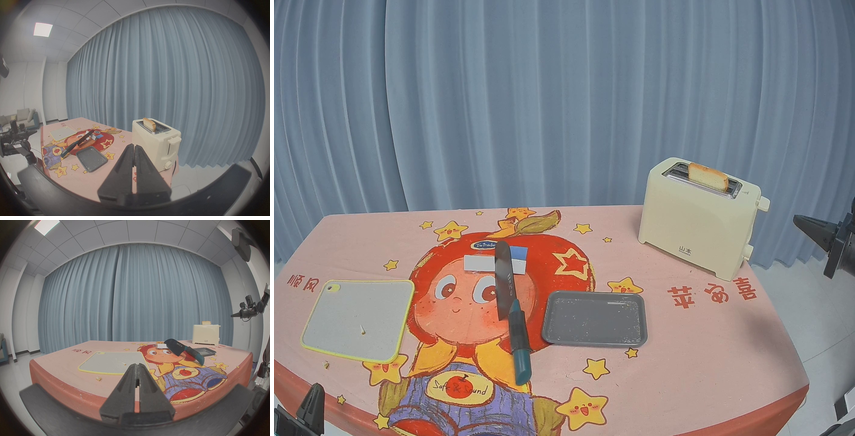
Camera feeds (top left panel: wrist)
| the spot at (181, 127) depth from viewpoint | 82 cm |
| the spot at (164, 58) z distance from camera | 79 cm |
| nearer the camera, the spot at (141, 66) or the bread seen at (149, 124) | the bread seen at (149, 124) |
| the spot at (172, 55) distance from viewpoint | 75 cm |
| distance from camera to the spot at (158, 57) | 88 cm |
